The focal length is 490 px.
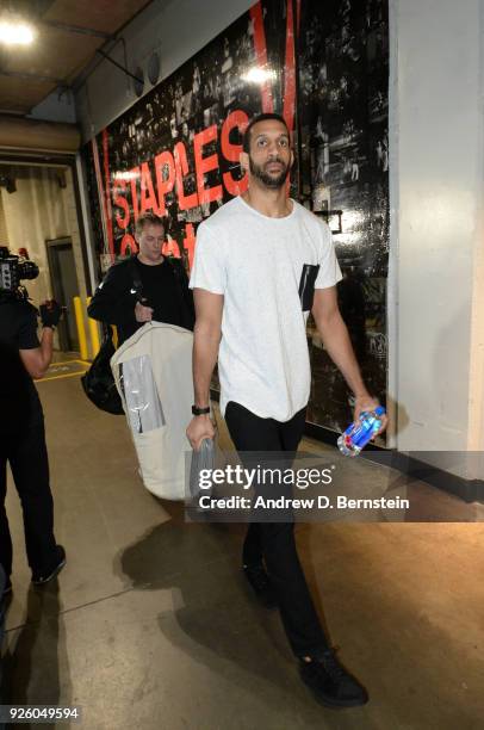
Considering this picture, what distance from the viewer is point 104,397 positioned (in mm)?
2723

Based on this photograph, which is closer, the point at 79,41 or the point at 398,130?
the point at 398,130

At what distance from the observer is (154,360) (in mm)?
2455

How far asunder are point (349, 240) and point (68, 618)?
2.65 metres

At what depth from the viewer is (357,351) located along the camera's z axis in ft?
10.8

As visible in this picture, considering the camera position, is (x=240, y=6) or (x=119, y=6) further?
(x=119, y=6)

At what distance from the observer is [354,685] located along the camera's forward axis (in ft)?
5.07

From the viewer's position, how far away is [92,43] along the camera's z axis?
5.66 meters

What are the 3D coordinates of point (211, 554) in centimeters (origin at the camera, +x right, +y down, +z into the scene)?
(-15, 93, 239)

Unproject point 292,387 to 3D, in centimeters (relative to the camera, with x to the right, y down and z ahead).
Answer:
(18, 8, 172)

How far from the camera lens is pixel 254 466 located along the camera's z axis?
1666 mm

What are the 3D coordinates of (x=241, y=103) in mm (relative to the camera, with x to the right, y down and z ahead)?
(-5, -2154, 4008)

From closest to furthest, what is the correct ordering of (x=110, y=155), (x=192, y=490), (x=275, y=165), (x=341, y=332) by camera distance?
(x=275, y=165) → (x=341, y=332) → (x=192, y=490) → (x=110, y=155)

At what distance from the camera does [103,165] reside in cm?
676

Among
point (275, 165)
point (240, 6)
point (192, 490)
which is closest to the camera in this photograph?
point (275, 165)

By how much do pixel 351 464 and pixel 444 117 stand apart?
2.14 m

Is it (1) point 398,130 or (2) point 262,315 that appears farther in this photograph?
(1) point 398,130

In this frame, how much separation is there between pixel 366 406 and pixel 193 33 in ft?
14.0

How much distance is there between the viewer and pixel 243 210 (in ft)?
5.40

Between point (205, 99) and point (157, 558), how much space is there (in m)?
3.96

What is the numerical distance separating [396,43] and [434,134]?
0.58 metres

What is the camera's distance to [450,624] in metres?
1.84

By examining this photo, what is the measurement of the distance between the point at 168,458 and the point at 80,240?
6.31 m
